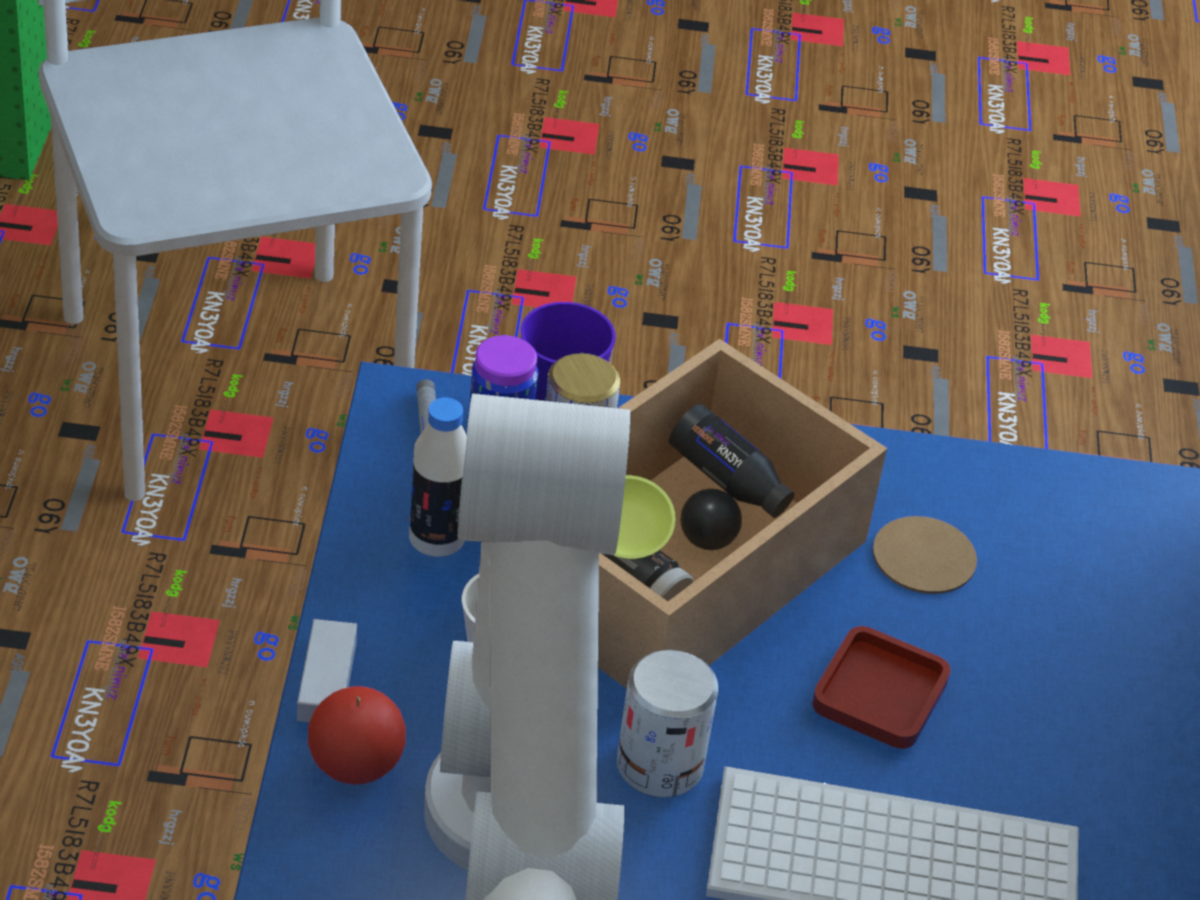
1. Let me know the depth of the tray at pixel 881,687. I need it in feet.
7.6ft
2. How much more remote from the camera is pixel 1026,105 than the ball at pixel 711,519? I need it in feet.
6.8ft
3. Which lies at a shorter distance from the camera: the keyboard at pixel 878,847 or pixel 476,533?
pixel 476,533
4. distance from camera to the bottle at pixel 730,460? I need it in feet.
7.8ft
5. does pixel 881,555 sit closer to the lens than pixel 570,662 does
no
6. For pixel 154,668 and pixel 508,450, whose distance to the camera is larger?
pixel 154,668
7. So how far away from us is pixel 710,454 in this picture? I need it in feet.
7.8ft
